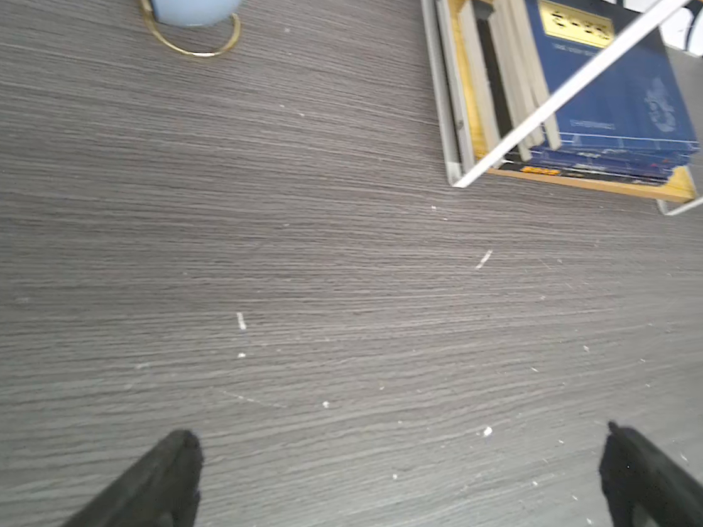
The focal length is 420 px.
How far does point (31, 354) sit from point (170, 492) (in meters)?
0.18

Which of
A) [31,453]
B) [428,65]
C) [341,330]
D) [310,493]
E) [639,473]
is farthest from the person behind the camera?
[428,65]

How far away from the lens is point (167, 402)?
23.6cm

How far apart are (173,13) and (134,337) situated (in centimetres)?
17.0

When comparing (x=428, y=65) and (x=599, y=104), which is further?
(x=428, y=65)

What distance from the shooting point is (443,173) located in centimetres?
34.2

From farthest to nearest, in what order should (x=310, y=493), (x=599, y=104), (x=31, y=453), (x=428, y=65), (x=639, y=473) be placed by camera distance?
1. (x=428, y=65)
2. (x=599, y=104)
3. (x=310, y=493)
4. (x=31, y=453)
5. (x=639, y=473)

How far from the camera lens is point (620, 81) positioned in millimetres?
315

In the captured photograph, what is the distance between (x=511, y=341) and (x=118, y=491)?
294 mm

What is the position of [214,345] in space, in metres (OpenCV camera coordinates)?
(-0.074, 0.041, 0.250)

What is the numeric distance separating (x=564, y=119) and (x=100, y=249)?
30.1 centimetres

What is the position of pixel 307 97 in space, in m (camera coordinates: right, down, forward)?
(-0.032, -0.119, 0.315)

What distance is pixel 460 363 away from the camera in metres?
0.30

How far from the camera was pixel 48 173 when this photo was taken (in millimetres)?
245

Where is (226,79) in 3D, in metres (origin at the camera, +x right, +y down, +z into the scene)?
(-0.086, -0.122, 0.297)

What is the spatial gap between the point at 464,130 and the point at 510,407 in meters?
0.20

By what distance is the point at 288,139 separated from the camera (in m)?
0.30

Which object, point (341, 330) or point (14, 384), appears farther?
point (341, 330)

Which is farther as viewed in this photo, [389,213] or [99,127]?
[389,213]

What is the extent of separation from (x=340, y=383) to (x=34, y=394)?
148 mm

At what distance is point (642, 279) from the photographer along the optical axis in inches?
15.27

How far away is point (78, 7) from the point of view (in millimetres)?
275

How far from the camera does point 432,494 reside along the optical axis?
0.882 feet
